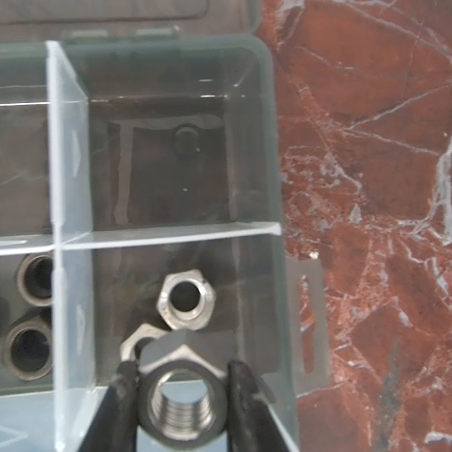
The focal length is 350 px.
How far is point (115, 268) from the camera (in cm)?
16.1
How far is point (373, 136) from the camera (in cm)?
17.7
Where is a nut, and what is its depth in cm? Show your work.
Position in the image: (185, 314)
Edge pixels: (157, 299), (214, 299)
Size in pixels = 214 - 157 = 57 px
True size ≈ 2.5 cm
Distance from the camera = focal length × true size / size in pixels = 350 × 2.5 / 57 = 15.4 cm
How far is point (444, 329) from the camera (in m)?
0.171
